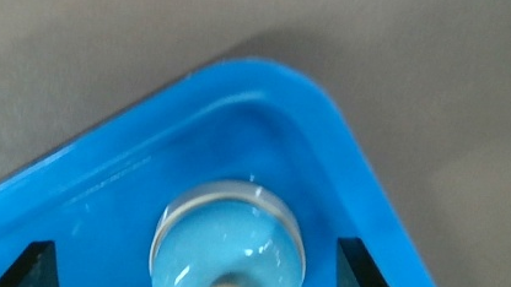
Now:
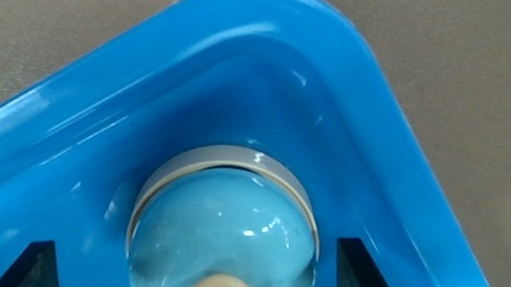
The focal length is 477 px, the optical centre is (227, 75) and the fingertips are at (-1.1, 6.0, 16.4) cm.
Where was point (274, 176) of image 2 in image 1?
[267, 204]
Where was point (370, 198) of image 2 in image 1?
[340, 217]
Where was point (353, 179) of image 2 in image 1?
[330, 205]
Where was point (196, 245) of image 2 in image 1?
[206, 262]
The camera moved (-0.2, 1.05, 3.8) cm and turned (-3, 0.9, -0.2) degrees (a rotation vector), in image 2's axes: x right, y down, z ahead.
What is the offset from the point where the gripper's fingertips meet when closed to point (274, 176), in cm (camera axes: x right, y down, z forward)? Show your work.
Same point in image 1: (267, 204)
Lens distortion: small, but the point shifts too little to triangulate reliably
Estimated depth ≈ 14.4 cm
Right of the camera = (x − centre x) × depth ÷ focal length = (274 − 227) × 14.4 ÷ 477 = 1.4 cm
Down from the camera = (y − centre y) × depth ÷ focal length = (176 − 75) × 14.4 ÷ 477 = 3.0 cm
From the fingertips = (right, down, depth) − fingertips = (1.4, 3.0, 14.4) − (-1.1, 6.0, 16.4) = (2.5, -3.0, -2.0) cm
Between the fingers? no
